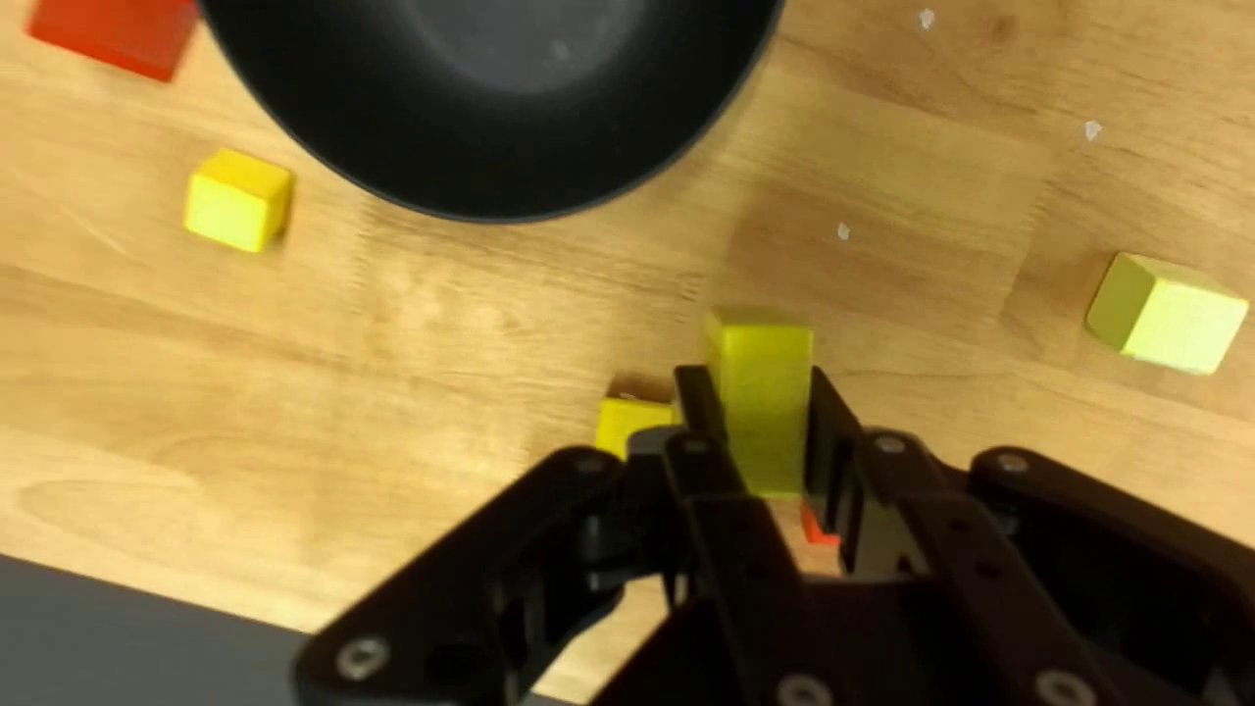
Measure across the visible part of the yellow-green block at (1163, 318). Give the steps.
Physical size ≈ 3.8 cm
Edges: (1145, 360), (1187, 268)
Apparent size = √((1187 - 1145)² + (360 - 268)²) = 101 px
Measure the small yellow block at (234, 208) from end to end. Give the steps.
Physical size ≈ 3.5 cm
Edges: (224, 242), (252, 157)
Apparent size = √((252 - 224)² + (242 - 157)²) = 89 px
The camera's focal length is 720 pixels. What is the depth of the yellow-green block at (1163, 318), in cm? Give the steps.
Depth = focal length · physical size / apparent size = 720 · 3.8 / 101 = 27.1 cm
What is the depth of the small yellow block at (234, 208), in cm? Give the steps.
Depth = focal length · physical size / apparent size = 720 · 3.5 / 89 = 28.3 cm
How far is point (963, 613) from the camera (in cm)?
8.0
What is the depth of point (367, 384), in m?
0.31
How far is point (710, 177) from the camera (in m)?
0.27
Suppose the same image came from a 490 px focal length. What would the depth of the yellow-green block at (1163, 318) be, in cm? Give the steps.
Depth = focal length · physical size / apparent size = 490 · 3.8 / 101 = 18.4 cm
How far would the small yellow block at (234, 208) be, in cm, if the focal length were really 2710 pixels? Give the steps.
Depth = focal length · physical size / apparent size = 2710 · 3.5 / 89 = 106.6 cm
